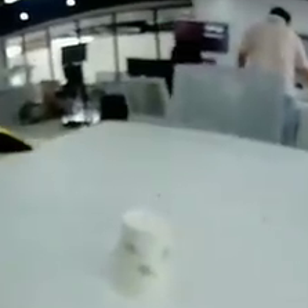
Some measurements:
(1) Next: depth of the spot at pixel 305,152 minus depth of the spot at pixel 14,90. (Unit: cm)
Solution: -415.0
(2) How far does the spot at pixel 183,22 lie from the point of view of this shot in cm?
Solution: 286.1
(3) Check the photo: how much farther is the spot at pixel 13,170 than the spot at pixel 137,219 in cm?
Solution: 38.6
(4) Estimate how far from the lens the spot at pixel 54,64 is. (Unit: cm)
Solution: 573.9
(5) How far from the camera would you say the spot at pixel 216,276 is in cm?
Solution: 32.5
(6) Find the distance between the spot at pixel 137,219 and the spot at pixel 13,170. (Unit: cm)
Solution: 51.1
